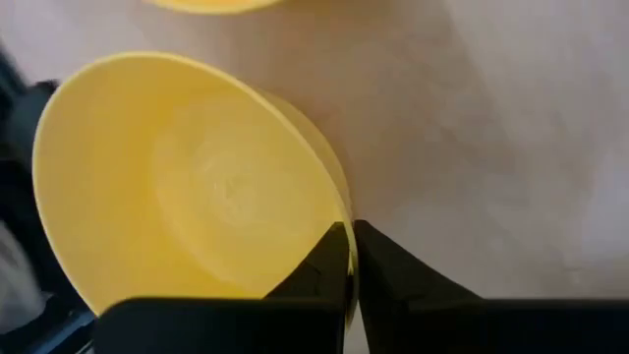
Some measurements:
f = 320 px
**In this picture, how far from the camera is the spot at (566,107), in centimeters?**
9.9

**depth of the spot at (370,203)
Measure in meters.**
0.132

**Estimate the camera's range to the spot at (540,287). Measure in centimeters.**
12.1

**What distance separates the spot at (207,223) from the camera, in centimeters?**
15.5

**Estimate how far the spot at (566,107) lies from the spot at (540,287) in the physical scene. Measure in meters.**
0.069

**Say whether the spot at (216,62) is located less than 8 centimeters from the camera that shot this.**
No

